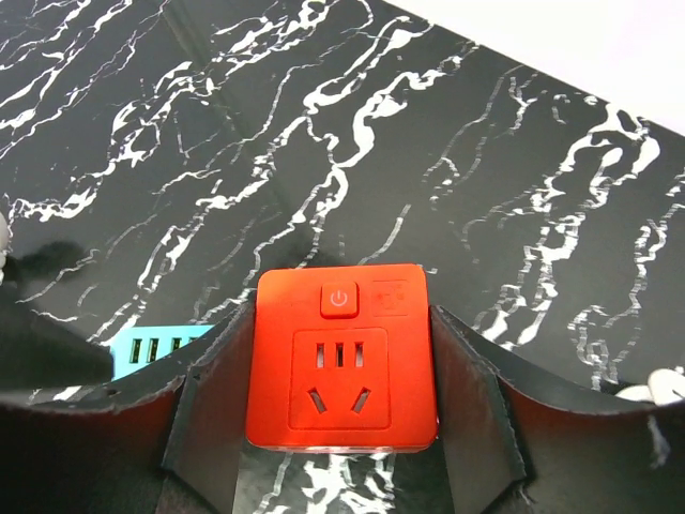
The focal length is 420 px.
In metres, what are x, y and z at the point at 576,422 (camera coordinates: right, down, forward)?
(0.029, 0.020, 0.052)

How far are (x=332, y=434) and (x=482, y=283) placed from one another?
0.139m

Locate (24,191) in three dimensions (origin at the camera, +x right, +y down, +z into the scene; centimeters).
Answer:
(-23.5, -5.1, 30.1)

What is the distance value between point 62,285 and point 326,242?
0.175 m

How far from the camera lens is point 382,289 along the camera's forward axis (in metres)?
0.141

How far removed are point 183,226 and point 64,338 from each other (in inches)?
3.89

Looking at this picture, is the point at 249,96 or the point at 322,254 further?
the point at 249,96

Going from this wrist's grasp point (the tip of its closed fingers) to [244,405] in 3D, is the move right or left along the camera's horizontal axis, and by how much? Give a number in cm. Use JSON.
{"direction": "left", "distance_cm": 2.9}

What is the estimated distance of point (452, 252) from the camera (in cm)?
23.8

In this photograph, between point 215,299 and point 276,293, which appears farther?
point 215,299

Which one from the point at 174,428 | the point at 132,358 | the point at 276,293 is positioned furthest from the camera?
the point at 132,358

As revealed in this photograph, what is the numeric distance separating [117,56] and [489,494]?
0.397 meters

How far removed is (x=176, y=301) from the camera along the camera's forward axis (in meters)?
0.253

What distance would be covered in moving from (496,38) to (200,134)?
0.698 ft

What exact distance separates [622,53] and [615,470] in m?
0.261

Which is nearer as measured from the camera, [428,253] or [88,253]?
[428,253]

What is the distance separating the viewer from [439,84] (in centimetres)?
28.1

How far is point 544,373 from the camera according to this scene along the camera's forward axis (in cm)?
8.7

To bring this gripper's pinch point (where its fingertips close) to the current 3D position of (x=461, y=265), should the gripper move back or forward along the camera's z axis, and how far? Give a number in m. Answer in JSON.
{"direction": "forward", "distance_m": 0.086}

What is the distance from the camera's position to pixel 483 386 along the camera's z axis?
0.284 feet

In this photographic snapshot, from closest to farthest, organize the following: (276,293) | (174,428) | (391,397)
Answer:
(174,428), (391,397), (276,293)

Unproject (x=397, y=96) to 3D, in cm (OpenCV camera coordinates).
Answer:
(3.4, -11.1, 28.2)

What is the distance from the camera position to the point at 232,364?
113 mm

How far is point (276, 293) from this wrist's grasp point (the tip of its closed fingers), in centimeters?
2.4

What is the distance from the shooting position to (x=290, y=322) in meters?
0.139

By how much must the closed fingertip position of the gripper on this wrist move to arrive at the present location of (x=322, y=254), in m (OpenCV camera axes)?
(-0.013, -0.024, 0.100)

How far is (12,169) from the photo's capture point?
1.020ft
